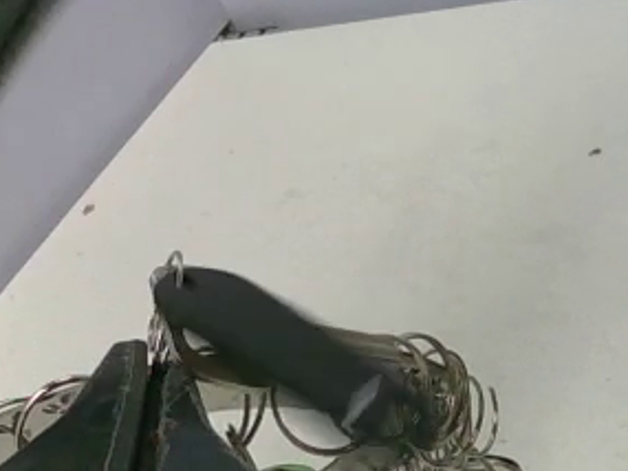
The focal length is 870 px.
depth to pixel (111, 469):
9cm
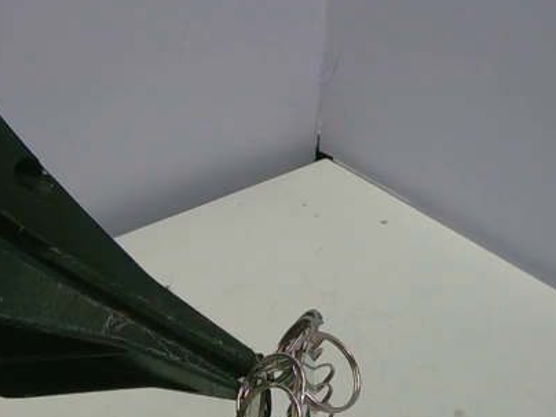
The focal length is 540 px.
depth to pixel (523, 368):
48cm
